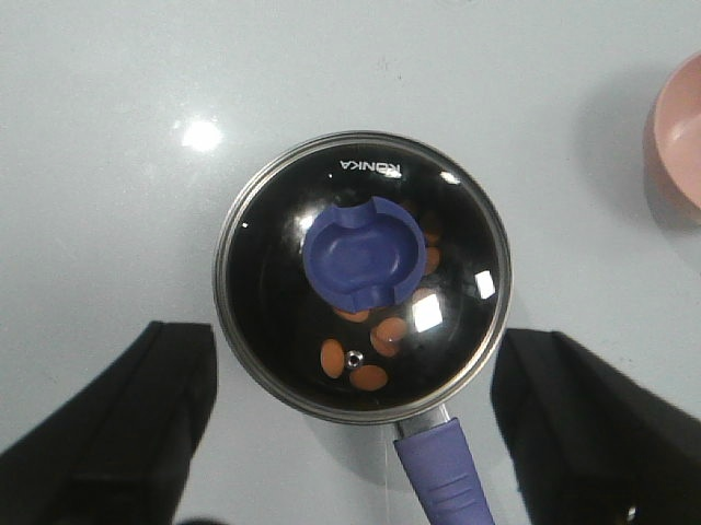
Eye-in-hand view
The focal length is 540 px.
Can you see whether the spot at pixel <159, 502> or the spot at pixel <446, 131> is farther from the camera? the spot at pixel <446, 131>
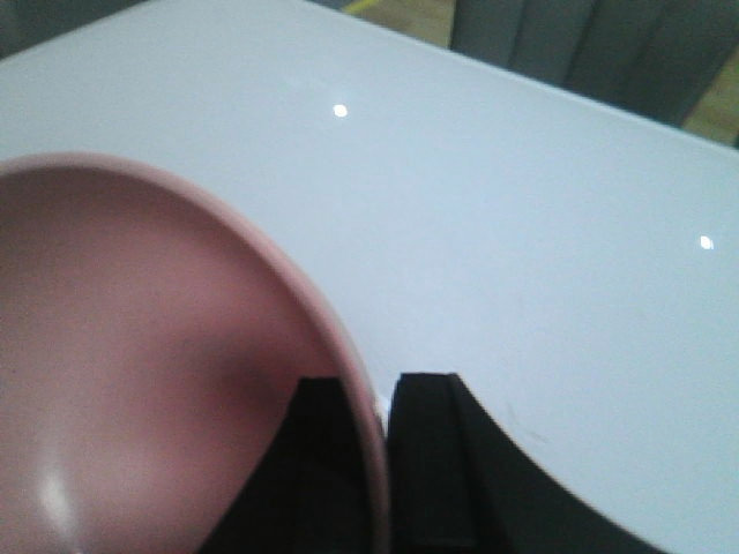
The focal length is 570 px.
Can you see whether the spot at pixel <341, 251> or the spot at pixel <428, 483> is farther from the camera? the spot at pixel <341, 251>
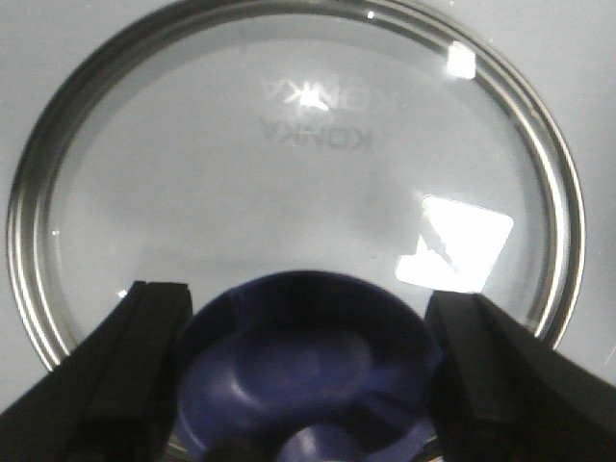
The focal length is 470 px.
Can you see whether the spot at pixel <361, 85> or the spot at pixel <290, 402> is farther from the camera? the spot at pixel <361, 85>
